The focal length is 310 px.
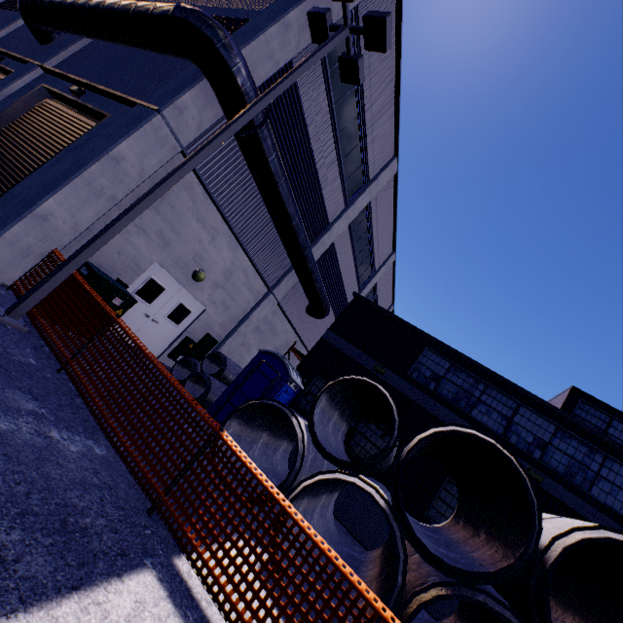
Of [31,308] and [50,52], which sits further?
[50,52]

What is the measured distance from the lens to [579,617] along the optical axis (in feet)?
19.0

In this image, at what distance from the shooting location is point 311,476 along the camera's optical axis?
5.24 m

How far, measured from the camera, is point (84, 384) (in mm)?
4918

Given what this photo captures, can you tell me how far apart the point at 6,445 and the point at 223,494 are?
2265 millimetres

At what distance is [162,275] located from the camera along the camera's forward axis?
32.1 ft

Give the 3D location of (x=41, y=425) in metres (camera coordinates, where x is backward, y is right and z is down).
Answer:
(-3.76, -3.26, 1.38)

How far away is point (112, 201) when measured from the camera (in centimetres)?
739

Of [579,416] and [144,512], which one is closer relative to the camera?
[144,512]

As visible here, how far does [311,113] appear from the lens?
10922 millimetres

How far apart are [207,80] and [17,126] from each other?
7.76m

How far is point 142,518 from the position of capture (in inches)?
145

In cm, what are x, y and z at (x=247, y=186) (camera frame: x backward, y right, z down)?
(-1041, -213, -418)

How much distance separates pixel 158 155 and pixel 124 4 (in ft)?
12.4

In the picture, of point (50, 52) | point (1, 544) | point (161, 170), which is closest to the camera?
point (1, 544)

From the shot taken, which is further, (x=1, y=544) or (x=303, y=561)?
(x=303, y=561)

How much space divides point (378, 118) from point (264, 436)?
13.9 metres

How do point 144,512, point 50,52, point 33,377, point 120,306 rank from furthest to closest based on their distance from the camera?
point 50,52 → point 120,306 → point 33,377 → point 144,512

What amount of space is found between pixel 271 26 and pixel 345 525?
15222 millimetres

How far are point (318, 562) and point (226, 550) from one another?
105 cm

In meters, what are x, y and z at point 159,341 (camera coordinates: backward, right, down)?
(-10.99, -5.38, 1.05)

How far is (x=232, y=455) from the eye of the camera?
12.8 feet

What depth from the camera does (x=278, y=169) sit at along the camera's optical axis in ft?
29.9
